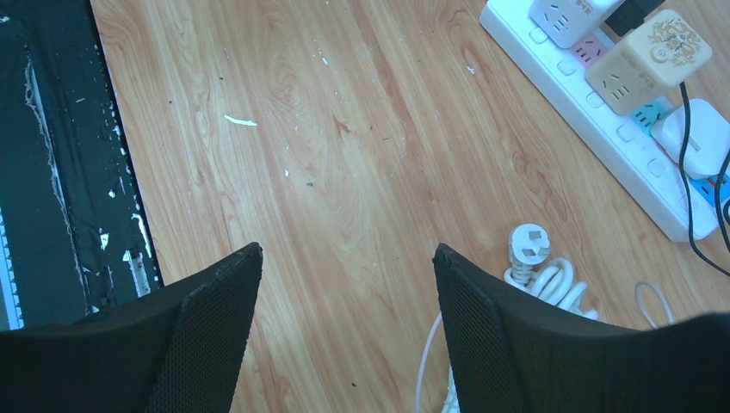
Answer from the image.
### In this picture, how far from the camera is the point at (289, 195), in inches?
Roughly 14.0 in.

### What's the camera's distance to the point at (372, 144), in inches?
About 14.5 in.

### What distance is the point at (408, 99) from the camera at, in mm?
It's 379 mm away.

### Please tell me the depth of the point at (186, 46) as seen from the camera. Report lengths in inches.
Roughly 15.0 in from the viewpoint.

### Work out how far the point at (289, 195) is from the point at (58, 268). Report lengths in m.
Somewhere around 0.217 m.

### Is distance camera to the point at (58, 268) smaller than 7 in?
no

